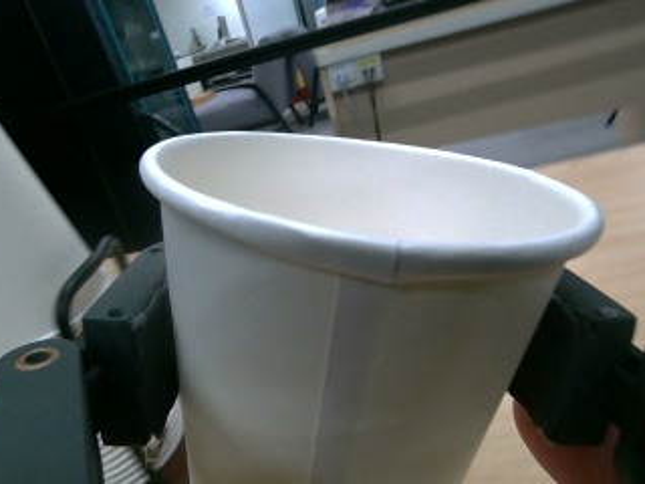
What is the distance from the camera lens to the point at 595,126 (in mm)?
2239

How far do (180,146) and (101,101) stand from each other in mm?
1287

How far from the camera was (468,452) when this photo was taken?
7.4 cm

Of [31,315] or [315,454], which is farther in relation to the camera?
[31,315]

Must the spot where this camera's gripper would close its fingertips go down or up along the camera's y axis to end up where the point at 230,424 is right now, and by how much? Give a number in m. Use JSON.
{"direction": "down", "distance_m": 0.022}

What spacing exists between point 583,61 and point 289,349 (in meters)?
1.660

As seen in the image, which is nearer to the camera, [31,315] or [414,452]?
[414,452]

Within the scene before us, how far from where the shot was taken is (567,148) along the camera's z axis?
210.6 centimetres

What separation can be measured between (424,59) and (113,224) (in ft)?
3.650

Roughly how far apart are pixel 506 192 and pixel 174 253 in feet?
0.214

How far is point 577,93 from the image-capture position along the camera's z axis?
143.6cm

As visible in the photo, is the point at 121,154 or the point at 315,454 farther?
the point at 121,154

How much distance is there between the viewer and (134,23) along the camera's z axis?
151.6 cm

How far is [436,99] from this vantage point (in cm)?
145.1

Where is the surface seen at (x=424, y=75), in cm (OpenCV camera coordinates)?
(32.2, -53.1, 141.3)

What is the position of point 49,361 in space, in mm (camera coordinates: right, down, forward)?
(-39, 17, 60)

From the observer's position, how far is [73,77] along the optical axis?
46.97 inches

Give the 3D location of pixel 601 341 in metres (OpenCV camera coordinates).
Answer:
(0.042, 0.015, 0.068)

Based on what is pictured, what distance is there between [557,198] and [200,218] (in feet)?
0.204

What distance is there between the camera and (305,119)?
3818 mm

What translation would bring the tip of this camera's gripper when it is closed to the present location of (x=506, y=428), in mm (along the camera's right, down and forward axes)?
(86, 83, 102)

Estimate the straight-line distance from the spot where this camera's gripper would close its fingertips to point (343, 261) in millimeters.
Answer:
66

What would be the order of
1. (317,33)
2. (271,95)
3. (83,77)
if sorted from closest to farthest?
(317,33), (83,77), (271,95)

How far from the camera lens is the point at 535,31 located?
1345 millimetres

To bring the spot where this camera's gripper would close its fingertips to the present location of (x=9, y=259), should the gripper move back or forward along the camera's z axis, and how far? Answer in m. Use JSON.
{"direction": "forward", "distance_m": 0.049}

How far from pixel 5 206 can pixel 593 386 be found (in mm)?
191

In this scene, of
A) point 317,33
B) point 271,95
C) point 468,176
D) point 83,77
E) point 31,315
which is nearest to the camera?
point 468,176
